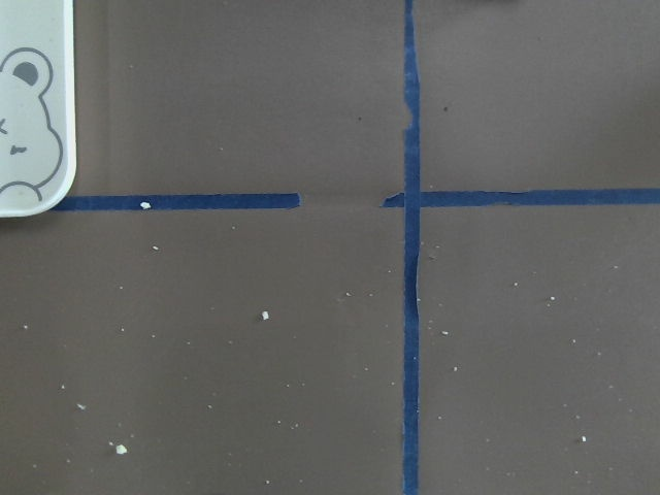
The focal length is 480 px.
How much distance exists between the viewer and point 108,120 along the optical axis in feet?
1.026

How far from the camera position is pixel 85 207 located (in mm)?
313

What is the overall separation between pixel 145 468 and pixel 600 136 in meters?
0.362

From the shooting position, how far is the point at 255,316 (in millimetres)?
309

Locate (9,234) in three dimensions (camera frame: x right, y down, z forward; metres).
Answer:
(-0.213, -0.008, 0.315)

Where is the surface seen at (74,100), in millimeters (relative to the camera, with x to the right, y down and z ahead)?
(-169, -96, 313)

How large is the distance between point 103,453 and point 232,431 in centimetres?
8.7

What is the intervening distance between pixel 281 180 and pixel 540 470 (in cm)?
24.8

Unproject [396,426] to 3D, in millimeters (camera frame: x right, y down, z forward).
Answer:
(42, 115, 305)

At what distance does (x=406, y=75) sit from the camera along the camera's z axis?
1.003 feet

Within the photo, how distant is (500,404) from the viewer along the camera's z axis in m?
0.303

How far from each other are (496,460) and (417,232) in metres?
0.153

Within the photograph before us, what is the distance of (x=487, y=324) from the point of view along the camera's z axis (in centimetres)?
30.3

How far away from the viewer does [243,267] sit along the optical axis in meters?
0.309

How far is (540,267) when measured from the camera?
0.302 m

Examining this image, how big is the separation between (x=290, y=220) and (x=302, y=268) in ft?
0.106

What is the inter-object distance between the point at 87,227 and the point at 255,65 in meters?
0.153

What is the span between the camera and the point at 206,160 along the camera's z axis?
1.019 ft
